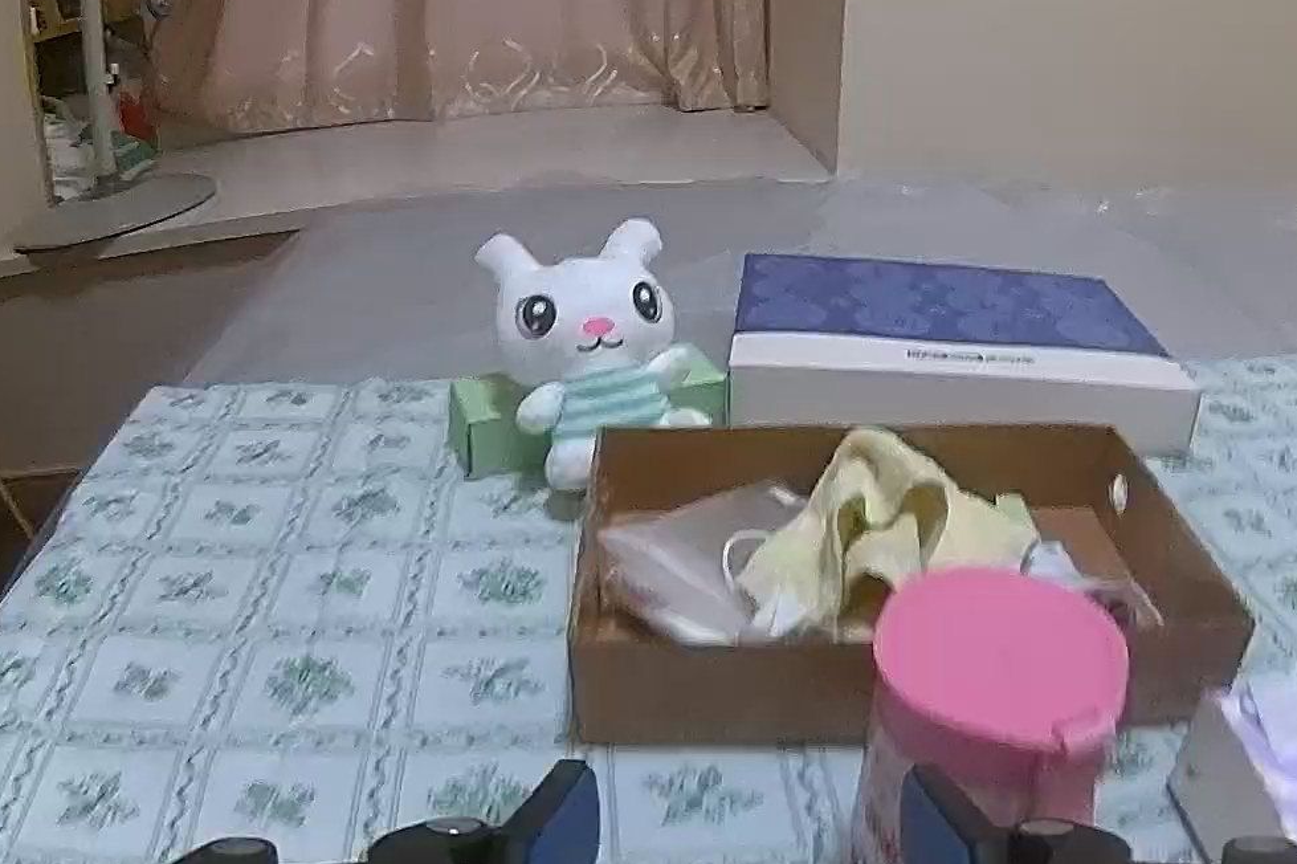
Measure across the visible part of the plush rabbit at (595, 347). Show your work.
Real size ~ 11.5 cm
Endpoints: (508, 371), (674, 326)
Apparent size = sqrt((674 - 508)**2 + (371 - 326)**2) = 172 px
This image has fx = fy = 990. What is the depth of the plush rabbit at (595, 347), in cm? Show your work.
Distance = focal length * real size / apparent size = 990 * 11.5 / 172 = 66.2 cm
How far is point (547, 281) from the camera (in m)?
0.627
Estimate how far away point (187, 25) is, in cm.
171.5
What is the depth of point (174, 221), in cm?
133.0
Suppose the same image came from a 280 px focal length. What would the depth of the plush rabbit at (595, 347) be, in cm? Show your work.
Distance = focal length * real size / apparent size = 280 * 11.5 / 172 = 18.7 cm
